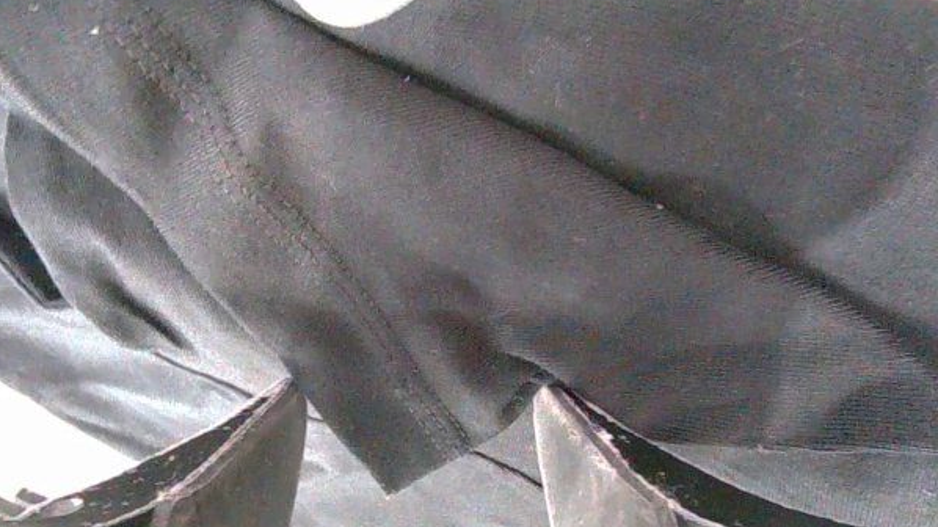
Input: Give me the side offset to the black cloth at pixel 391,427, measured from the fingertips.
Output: left: 0.7 centimeters
